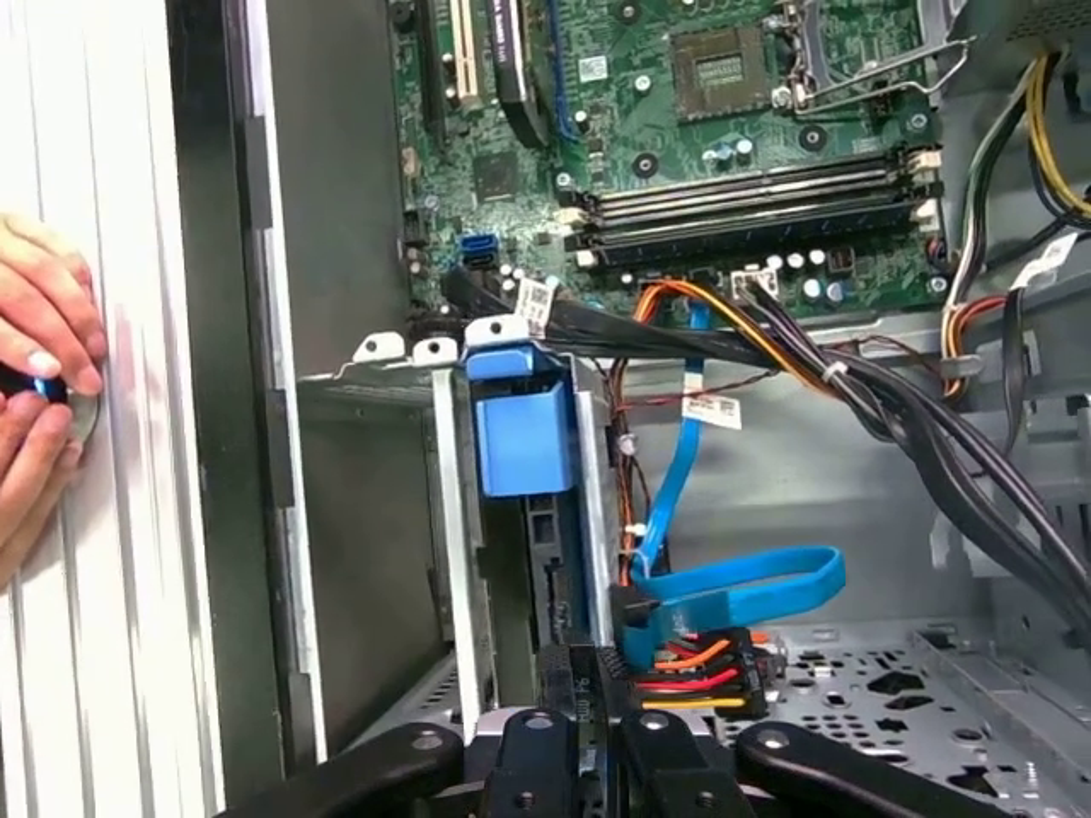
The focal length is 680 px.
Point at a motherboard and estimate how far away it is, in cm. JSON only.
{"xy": [600, 149], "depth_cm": 32.0}
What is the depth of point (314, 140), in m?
0.244
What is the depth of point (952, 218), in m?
0.296
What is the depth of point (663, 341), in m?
0.258
